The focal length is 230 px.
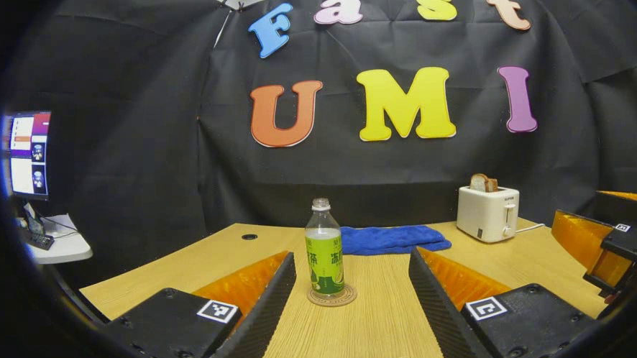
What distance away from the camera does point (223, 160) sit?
84.4 cm

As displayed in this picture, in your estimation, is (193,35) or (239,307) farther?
(193,35)

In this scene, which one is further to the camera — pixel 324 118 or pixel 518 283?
pixel 324 118

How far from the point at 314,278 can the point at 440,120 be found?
0.642 meters

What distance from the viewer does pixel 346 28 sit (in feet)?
2.338

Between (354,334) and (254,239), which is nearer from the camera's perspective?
(354,334)

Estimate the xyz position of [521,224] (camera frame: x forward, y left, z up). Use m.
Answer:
(0.491, -0.614, -0.183)

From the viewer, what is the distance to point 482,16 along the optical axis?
1.823 ft

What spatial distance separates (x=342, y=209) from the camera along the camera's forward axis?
0.726m

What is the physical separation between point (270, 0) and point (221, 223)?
126.0 centimetres

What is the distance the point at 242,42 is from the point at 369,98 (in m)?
0.710

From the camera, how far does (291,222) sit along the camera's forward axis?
785 mm

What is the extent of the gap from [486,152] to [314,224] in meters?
0.660

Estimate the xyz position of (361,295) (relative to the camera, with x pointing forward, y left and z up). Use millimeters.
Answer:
(337, -64, -224)

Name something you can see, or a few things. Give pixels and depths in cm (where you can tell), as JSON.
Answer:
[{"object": "folded blue cloth", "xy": [390, 239], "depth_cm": 53.8}, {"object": "clear water bottle", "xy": [324, 249]}, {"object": "round coaster", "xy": [334, 300], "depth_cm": 32.3}, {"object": "monitor", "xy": [25, 154]}, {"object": "table", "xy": [365, 349]}, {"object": "white toaster", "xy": [487, 212], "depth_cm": 44.0}]

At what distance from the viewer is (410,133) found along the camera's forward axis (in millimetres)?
665

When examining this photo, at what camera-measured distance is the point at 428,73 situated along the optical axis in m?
0.637

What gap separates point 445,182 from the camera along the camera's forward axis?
2.146 feet
